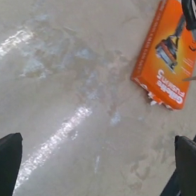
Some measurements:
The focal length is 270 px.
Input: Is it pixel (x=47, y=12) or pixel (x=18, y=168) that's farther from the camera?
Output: As for pixel (x=47, y=12) and pixel (x=18, y=168), the farther away is pixel (x=47, y=12).
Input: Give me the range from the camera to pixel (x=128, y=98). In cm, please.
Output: The range from the camera to pixel (x=128, y=98) is 41.0 cm.
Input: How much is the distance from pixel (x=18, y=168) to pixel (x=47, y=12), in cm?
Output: A straight line from pixel (x=18, y=168) to pixel (x=47, y=12) would be 25.9 cm long.
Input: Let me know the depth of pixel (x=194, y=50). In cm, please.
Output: As far as I can tell, pixel (x=194, y=50) is 47.6 cm from the camera.
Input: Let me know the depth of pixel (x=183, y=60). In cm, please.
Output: Pixel (x=183, y=60) appears at a camera distance of 45.6 cm.
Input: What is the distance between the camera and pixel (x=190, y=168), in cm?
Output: The camera sees pixel (x=190, y=168) at a depth of 11.6 cm.
